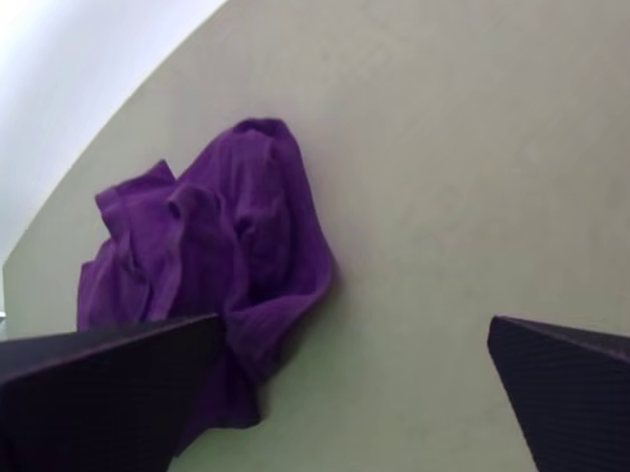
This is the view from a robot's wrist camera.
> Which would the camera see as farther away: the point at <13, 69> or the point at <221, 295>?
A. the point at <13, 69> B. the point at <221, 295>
A.
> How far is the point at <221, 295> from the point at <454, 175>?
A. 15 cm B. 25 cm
A.
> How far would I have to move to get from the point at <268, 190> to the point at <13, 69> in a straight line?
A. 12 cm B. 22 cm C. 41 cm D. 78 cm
C.
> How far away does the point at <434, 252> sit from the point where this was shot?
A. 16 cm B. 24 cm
B.
